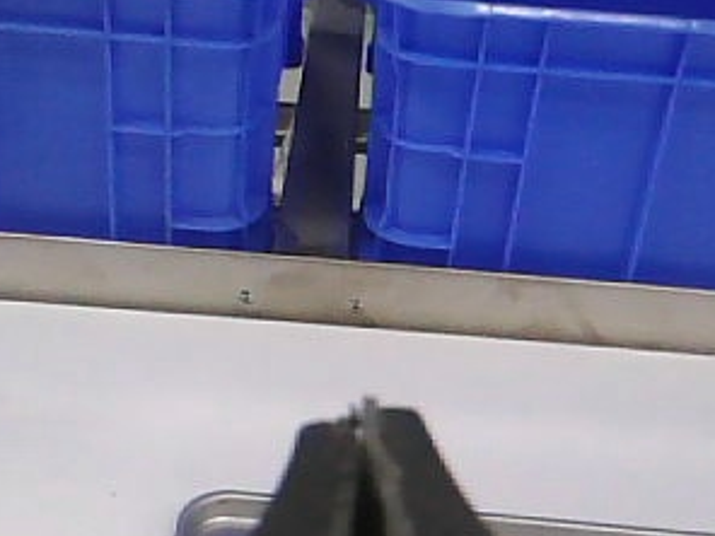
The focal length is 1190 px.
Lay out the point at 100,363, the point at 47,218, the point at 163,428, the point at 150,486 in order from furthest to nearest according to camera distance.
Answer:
1. the point at 47,218
2. the point at 100,363
3. the point at 163,428
4. the point at 150,486

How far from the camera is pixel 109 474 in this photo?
49.1cm

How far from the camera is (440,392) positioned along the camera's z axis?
0.56 meters

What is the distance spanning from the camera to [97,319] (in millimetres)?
599

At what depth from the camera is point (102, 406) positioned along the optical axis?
0.53 m

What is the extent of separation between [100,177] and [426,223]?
0.17 m

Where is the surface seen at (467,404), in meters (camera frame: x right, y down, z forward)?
(0.051, 0.063, 0.556)

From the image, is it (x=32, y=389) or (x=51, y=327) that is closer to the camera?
(x=32, y=389)

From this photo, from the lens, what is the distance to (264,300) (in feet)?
2.00

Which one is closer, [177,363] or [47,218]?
[177,363]

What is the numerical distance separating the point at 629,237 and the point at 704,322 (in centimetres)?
5.9

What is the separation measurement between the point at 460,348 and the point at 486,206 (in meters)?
0.07

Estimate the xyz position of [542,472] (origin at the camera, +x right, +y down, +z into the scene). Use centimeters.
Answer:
(7.8, 8.6, 51.6)

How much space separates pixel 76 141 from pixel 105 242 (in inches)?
2.17

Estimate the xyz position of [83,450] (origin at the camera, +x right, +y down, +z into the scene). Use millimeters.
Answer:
(-115, 76, 504)

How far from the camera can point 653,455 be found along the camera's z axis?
1.749ft

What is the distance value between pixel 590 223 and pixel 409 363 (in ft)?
0.37

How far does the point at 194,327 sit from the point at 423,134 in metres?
0.15

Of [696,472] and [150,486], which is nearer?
[150,486]

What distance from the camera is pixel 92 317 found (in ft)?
1.97

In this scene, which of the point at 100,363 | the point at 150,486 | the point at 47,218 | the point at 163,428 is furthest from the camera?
the point at 47,218

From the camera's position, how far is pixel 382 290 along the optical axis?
0.61 metres

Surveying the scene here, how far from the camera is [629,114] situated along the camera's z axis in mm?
555
